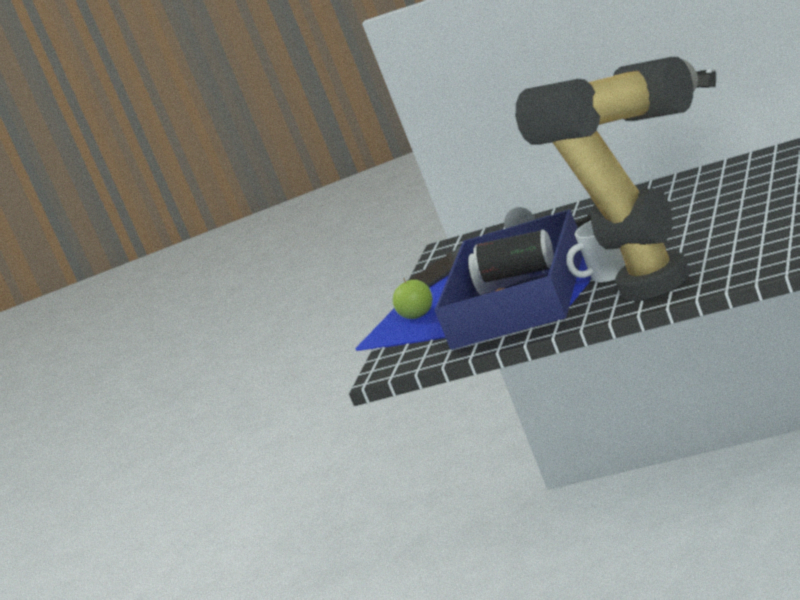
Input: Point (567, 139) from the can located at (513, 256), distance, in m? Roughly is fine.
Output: 0.3m
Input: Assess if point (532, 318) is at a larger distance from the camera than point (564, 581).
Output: no
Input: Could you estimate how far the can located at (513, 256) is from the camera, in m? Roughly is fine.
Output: 3.4m
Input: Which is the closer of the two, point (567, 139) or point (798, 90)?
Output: point (567, 139)
